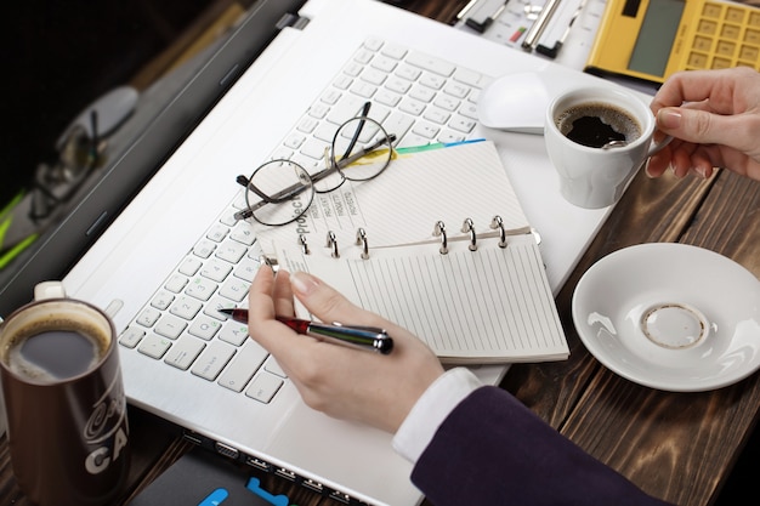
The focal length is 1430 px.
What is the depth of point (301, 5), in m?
1.134
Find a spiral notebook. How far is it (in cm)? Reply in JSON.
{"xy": [442, 259], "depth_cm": 93.2}
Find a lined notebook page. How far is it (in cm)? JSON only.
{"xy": [453, 297], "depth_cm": 91.3}
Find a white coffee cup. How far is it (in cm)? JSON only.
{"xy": [599, 161], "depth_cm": 90.7}
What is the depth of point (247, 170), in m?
1.010
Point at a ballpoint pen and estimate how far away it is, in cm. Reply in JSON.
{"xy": [330, 331], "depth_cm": 83.7}
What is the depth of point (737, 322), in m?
0.908
